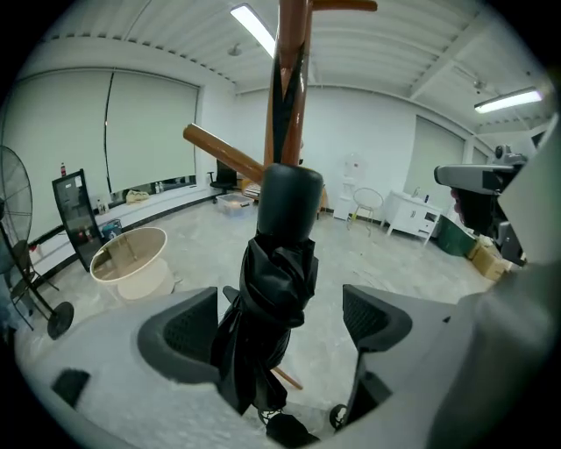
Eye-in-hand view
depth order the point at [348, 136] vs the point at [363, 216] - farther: point at [363, 216]
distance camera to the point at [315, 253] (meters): 1.56
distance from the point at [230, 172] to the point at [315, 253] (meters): 2.63
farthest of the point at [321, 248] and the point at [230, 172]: point at [230, 172]
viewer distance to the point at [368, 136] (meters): 2.11
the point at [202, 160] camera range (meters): 2.51
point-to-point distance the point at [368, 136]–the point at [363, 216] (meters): 1.73
